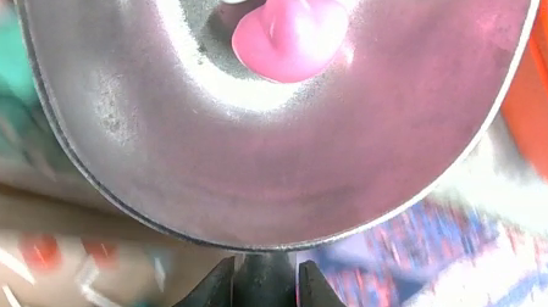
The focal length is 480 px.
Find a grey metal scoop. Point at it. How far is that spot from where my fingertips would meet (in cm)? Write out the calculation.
Where the fingertips would meet: pixel (268, 272), depth ≈ 14.9 cm
Grey metal scoop: pixel (222, 156), depth ≈ 10.8 cm
Ahead = object depth − fingertip depth = 10.8 − 14.9 = -4.1 cm
Right of the fingertips ≈ -0.9 cm
Down from the fingertips ≈ -3.1 cm
Total distance = √(ahead² + right² + down²) = √((-4.1)² + (-0.9)² + (-3.1)²) = 5.2 cm
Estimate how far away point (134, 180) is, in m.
0.091
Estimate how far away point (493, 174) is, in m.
0.269
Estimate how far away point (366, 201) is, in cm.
10.4
